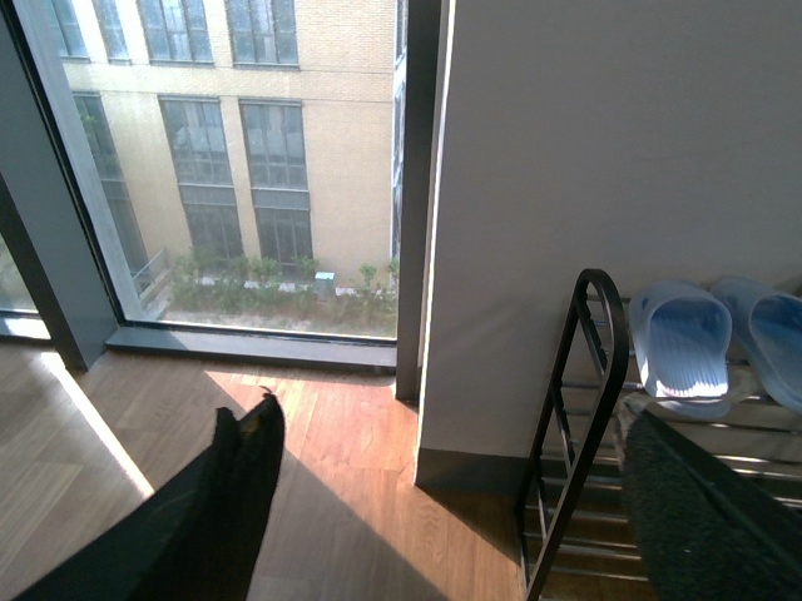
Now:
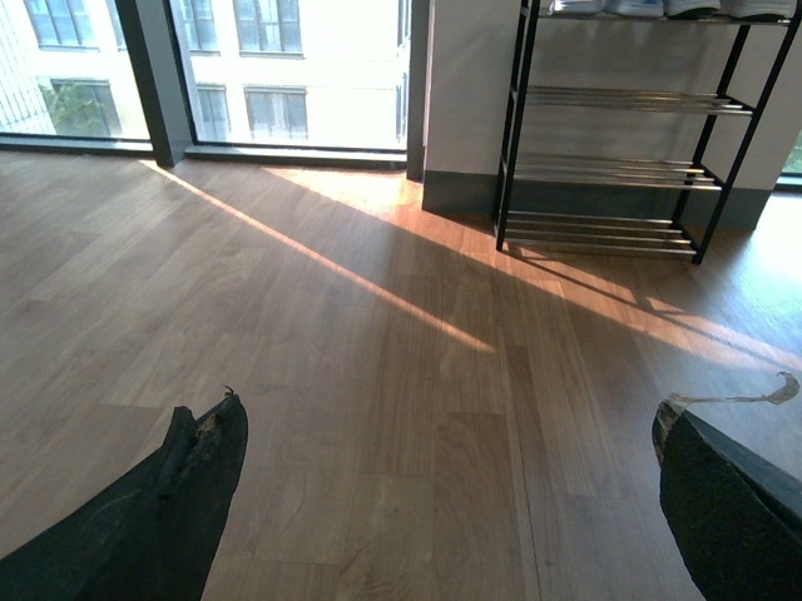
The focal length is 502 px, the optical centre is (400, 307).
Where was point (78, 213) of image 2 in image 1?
hidden
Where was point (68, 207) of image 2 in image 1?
hidden
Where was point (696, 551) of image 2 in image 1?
on the gripper
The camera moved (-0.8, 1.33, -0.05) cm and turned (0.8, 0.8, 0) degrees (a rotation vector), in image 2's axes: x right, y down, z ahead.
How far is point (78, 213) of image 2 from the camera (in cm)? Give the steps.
Match in image 1: hidden, so can't triangulate
Depth by eye ≈ 140.0 cm
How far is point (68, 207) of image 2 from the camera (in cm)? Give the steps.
Match in image 1: hidden, so can't triangulate
Depth by eye ≈ 144.2 cm
